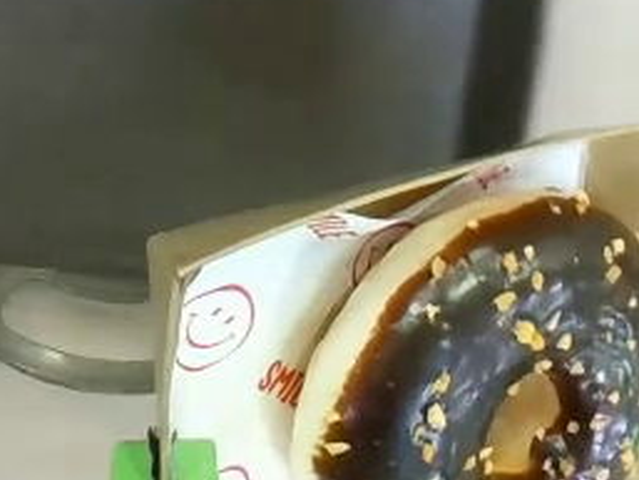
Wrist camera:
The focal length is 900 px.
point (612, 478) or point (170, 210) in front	Point (612, 478)
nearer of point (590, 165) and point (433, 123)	Point (590, 165)
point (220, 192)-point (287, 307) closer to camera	Point (287, 307)
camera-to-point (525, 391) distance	17.6 centimetres
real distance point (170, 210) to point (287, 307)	18.5 centimetres
